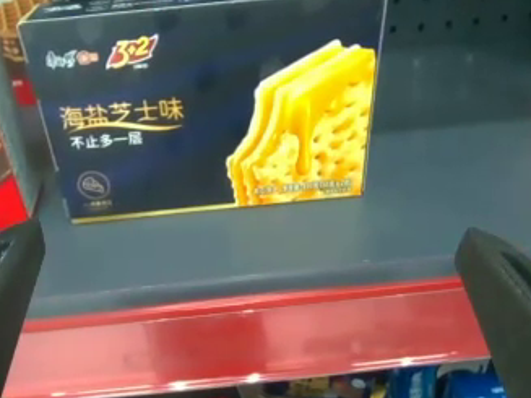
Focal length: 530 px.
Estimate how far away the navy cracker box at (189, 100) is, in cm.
25.4
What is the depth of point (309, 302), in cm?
23.9
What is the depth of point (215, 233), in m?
0.273
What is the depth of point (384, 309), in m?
0.240
